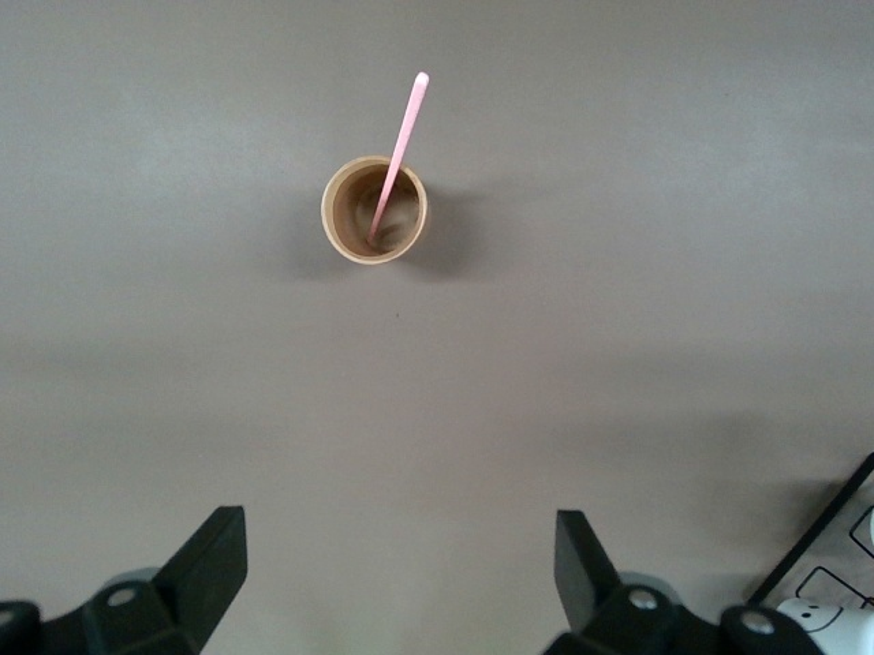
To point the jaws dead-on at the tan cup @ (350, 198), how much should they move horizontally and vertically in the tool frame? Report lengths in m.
left: 0.065 metres, then up: 0.139 metres
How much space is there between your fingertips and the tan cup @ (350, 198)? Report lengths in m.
approx. 0.354 metres
